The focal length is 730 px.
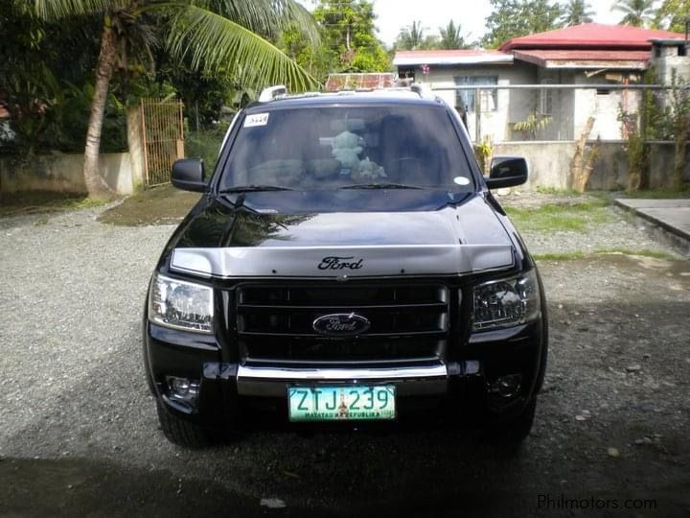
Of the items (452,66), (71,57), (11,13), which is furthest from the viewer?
(452,66)

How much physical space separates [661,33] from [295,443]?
24780 mm

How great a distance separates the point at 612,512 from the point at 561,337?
2426 millimetres

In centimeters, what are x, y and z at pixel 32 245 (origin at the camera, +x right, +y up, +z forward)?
(-425, 19, 998)

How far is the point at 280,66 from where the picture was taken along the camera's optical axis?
12.3 meters

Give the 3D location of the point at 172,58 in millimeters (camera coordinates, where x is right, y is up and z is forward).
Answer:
(-3771, 4380, 16109)

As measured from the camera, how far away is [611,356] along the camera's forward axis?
16.4ft

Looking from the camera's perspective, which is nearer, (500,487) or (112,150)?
(500,487)

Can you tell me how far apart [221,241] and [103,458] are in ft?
4.44

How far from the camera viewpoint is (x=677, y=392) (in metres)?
4.35

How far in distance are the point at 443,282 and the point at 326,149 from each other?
1660 millimetres

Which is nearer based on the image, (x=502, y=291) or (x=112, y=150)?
(x=502, y=291)

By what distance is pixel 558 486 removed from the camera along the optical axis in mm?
3311

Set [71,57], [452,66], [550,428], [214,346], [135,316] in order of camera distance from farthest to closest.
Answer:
1. [452,66]
2. [71,57]
3. [135,316]
4. [550,428]
5. [214,346]

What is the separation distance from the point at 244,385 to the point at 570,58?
19.7m

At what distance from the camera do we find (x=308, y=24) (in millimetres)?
13242

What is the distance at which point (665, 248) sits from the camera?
8.52 m

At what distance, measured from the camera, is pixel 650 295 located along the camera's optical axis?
651 centimetres

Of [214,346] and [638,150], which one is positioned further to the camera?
[638,150]

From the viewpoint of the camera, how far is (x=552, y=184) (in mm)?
13414

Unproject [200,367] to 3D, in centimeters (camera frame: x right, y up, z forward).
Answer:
(-59, -45, 302)

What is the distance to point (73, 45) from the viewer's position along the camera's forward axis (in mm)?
14484

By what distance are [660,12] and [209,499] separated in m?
35.6
